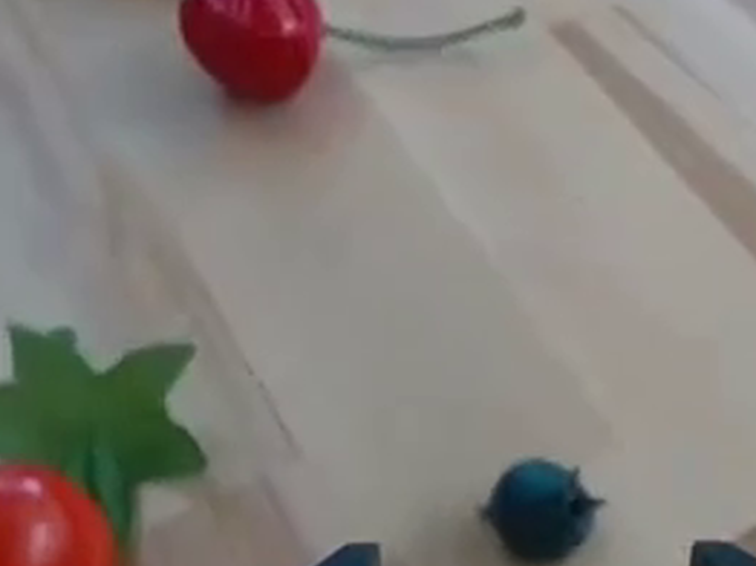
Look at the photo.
**If you convert top-origin pixel y to y-up coordinates using y' = height - y, which has the smaller y', the cherry located at 252,30 or the green leaf?**
the green leaf

**Counting sideways only, which of the cherry located at 252,30 or the green leaf sits farther from the left side of the frame?**
the cherry

**Reading across the image the way English is read, which one comes later, the green leaf or the cherry located at 252,30?**
the cherry

